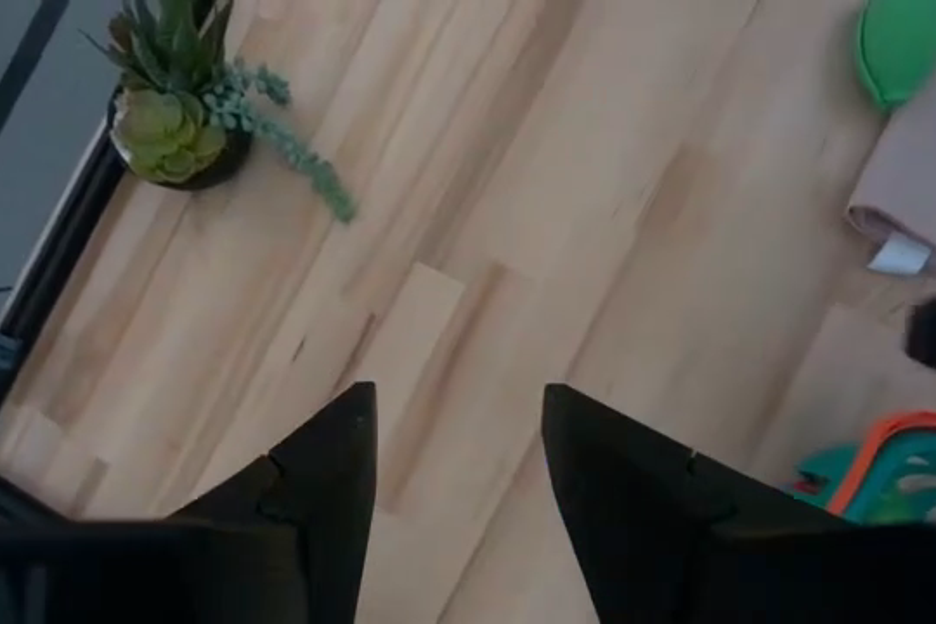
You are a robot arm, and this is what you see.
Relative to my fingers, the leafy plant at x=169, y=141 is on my left.
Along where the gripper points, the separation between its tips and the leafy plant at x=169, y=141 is 11.6 in.
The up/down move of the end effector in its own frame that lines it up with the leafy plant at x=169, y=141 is 1.5 in up.
